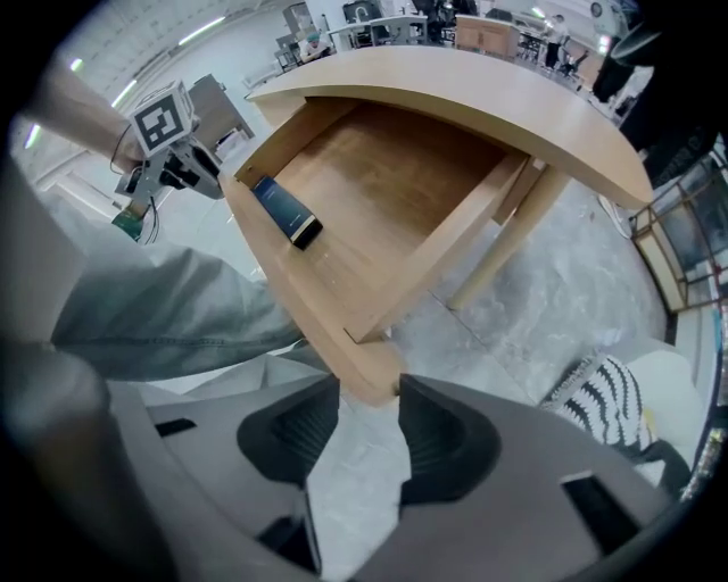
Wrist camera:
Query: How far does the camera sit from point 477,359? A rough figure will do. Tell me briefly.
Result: Roughly 416 mm.
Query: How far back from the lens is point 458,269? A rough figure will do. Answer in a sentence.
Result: It's roughly 481 mm from the lens.
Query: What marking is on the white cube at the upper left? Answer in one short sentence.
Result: It has a black-and-white square marker pattern on it.
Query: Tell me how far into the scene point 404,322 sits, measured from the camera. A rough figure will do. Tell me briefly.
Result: Around 481 mm.
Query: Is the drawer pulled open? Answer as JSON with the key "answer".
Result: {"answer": "yes"}
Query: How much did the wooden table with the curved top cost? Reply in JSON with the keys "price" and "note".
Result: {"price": null, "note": "The photo doesn't show what the table cost, so I can't tell."}
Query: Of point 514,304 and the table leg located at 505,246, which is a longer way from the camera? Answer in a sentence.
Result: That would be point 514,304.
